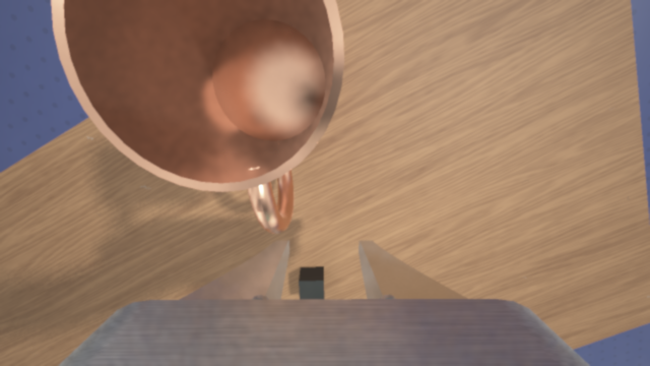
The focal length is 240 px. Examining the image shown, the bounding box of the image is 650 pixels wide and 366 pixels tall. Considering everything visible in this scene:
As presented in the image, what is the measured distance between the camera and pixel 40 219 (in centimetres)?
18.9

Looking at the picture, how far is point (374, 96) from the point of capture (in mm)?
166

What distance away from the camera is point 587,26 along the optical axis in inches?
6.12

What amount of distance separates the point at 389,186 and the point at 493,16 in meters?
0.13

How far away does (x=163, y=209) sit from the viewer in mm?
189

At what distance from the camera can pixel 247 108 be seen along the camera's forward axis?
0.16 m

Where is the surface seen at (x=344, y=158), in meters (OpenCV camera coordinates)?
(0.015, -0.019, 0.179)

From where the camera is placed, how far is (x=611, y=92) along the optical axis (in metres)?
0.17

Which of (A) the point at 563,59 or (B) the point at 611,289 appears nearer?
(A) the point at 563,59

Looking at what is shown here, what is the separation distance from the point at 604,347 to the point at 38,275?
1.794 ft

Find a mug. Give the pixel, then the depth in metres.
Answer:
(208, 87), 0.151 metres

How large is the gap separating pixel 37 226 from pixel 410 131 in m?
0.30

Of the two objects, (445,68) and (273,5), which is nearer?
(273,5)

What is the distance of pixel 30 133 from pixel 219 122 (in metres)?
0.14

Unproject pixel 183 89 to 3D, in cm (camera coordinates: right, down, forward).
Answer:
(-7.2, -4.7, 12.2)

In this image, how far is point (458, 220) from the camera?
0.20 meters

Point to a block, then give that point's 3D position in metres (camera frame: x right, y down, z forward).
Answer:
(311, 283), at (-0.011, 0.080, 0.193)

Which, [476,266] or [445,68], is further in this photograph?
[476,266]

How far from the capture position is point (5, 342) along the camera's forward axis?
0.23m
